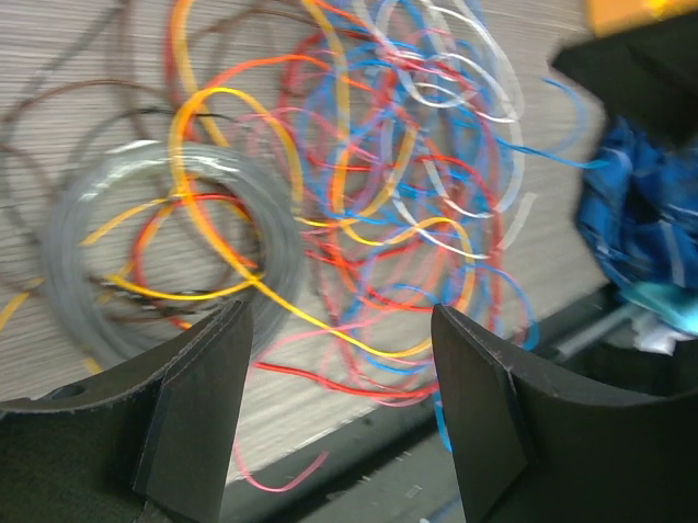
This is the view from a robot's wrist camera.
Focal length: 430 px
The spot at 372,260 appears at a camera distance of 288 mm.
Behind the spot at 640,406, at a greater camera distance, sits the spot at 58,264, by 132 mm.
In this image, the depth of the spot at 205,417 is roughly 101 mm.
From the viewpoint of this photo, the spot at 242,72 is 241 mm away.
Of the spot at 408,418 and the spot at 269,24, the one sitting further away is the spot at 408,418.
